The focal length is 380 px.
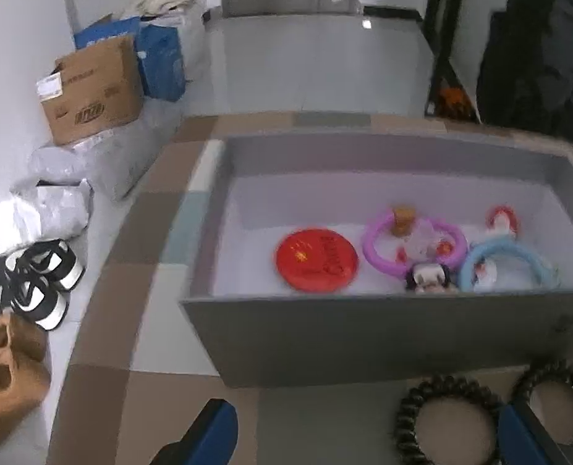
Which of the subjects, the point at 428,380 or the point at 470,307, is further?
the point at 428,380

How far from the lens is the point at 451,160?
18.0 centimetres

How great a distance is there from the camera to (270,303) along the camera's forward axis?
0.358 ft

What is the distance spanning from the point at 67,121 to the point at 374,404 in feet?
3.53

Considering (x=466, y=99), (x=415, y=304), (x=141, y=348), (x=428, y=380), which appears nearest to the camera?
(x=415, y=304)

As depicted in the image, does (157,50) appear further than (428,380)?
Yes

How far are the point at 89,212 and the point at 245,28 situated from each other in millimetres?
1554

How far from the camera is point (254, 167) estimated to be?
0.617ft

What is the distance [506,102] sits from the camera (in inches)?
18.92

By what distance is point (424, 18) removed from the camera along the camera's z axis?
1.87 m

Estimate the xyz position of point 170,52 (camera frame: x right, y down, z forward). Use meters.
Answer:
(-0.420, -0.630, 1.179)

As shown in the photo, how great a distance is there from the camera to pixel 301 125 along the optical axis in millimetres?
299

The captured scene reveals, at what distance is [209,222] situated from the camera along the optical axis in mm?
145

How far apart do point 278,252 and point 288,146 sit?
0.05 meters

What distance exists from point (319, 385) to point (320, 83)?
134.1cm

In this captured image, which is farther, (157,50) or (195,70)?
(195,70)

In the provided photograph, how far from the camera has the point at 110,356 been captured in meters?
0.17

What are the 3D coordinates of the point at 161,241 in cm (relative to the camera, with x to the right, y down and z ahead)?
(-7.4, 0.3, 21.6)

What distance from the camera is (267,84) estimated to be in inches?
53.26

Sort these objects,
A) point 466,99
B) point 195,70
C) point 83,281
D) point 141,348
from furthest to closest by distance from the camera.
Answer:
point 195,70 → point 466,99 → point 83,281 → point 141,348

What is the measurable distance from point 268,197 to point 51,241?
753 mm

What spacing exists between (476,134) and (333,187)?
0.17 metres

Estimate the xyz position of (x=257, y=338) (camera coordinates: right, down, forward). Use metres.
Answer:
(-0.010, 0.034, 0.122)
